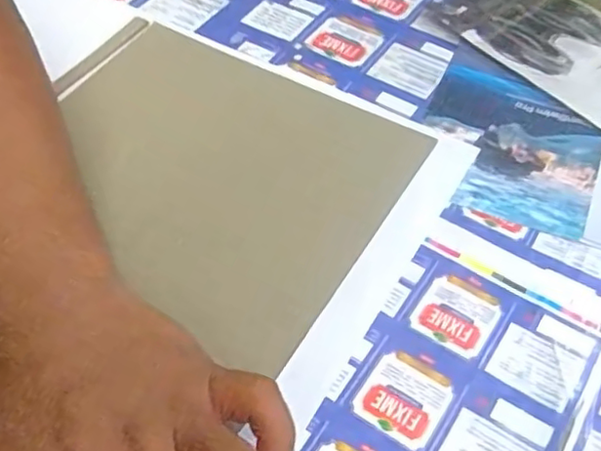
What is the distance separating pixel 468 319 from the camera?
0.945 feet

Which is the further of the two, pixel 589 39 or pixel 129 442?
pixel 589 39

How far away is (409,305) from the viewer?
0.295 m

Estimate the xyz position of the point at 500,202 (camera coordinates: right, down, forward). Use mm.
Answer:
(108, -12, 328)

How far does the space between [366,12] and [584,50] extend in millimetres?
148

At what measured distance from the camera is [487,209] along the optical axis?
32.6cm

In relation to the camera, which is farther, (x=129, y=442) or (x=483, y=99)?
(x=483, y=99)

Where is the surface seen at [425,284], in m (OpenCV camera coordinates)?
(0.062, 0.029, 0.301)

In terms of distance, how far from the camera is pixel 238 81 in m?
0.409

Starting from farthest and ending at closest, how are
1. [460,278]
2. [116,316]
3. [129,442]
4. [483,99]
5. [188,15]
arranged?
[188,15] > [483,99] > [460,278] > [116,316] > [129,442]

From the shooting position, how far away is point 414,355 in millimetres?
279

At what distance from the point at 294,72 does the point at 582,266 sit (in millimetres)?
207

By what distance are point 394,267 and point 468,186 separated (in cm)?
6.8

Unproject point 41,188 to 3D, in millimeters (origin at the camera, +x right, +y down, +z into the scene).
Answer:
(-107, -15, 267)

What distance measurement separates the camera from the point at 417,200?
0.322 meters

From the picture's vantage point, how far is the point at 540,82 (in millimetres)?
381

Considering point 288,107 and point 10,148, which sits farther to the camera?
point 288,107

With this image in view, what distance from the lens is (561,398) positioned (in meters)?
0.262

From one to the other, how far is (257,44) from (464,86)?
0.138 metres

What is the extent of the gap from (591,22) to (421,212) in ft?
0.677

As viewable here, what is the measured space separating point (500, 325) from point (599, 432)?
6.1 centimetres

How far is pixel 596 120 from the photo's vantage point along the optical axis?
1.164 feet

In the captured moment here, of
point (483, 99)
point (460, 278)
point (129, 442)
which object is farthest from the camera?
point (483, 99)
